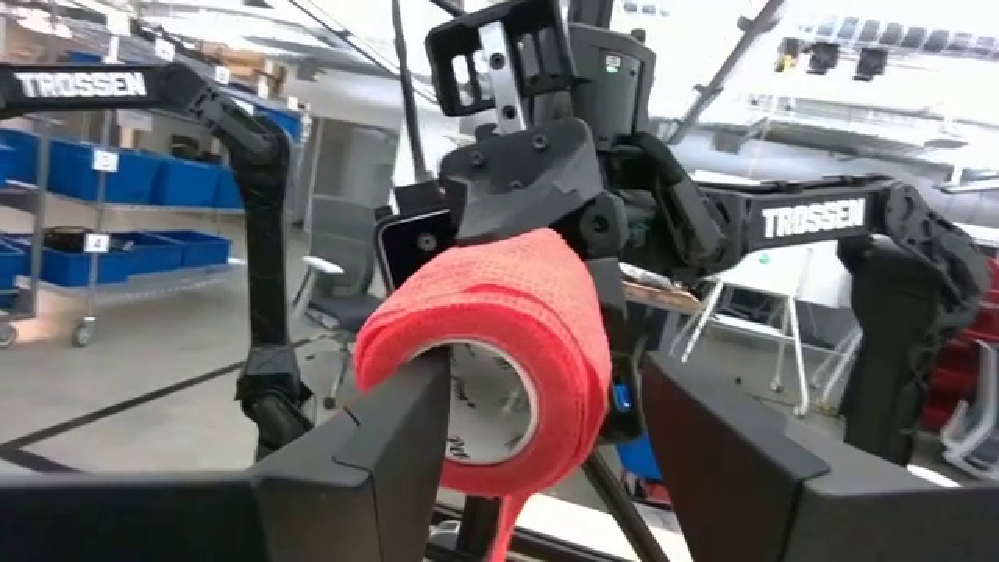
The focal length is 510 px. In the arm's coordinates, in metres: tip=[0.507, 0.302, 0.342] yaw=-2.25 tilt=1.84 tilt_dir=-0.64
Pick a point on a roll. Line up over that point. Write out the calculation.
Roll: pixel (500, 352)
Going straight down, the gripper lands at: (550, 370)
Error right in the image ≈ -0.011 m
Error up in the image ≈ -0.014 m (as if seen from straight overhead; perspective puts the point's pixel above the landing spot)
Image right, in the arm's axes = (cos(yaw), sin(yaw)) = (cos(-2.25), sin(-2.25)) = (-0.628, -0.778)
Image up, in the arm's axes = (-sin(yaw), cos(yaw)) = (0.778, -0.628)
Move = error right × image right + error up × image up = -0.011 × (-0.628, -0.778) + (-0.014) × (0.778, -0.628) = (-0.004, 0.017) m
New position = tip + move = (0.507, 0.302) + (-0.004, 0.017) = (0.503, 0.319) m
Distance to move = √((-0.004)² + 0.017²) = 0.017 m
Already lined up (within 0.02 m)? 0.017 < 0.02, so yes
